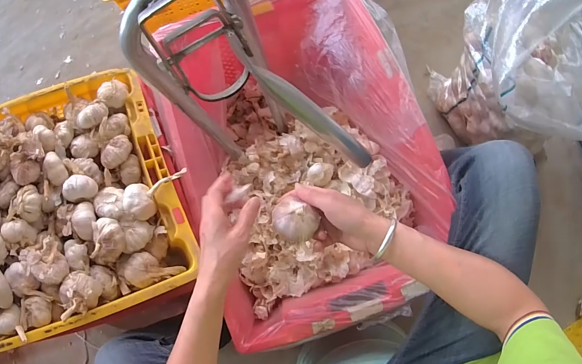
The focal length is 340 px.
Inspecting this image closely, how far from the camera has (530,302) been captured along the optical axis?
29.4 centimetres

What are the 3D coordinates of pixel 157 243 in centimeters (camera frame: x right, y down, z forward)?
(-21.0, 10.0, 49.9)

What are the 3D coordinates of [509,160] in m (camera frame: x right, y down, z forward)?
(0.267, -0.024, 0.347)

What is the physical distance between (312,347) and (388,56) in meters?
0.638

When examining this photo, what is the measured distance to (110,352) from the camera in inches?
14.22

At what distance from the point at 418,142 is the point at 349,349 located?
40.3cm

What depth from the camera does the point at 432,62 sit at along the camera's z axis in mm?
898

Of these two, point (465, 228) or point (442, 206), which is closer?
point (465, 228)

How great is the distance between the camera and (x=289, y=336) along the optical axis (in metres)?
0.492

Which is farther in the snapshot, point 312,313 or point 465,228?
point 312,313

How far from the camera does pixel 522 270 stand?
13.44 inches

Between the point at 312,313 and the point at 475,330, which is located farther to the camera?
the point at 312,313

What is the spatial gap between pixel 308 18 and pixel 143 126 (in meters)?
0.381

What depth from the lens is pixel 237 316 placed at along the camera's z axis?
0.508 m

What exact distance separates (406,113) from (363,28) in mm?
179

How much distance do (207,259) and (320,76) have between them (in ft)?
1.465

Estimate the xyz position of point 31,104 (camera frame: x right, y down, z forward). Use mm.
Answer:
(-455, -136, 454)

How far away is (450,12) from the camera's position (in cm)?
94.1

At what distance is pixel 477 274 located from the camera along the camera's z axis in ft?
1.074

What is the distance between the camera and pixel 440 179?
0.516 m

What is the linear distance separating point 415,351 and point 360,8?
59.3 centimetres
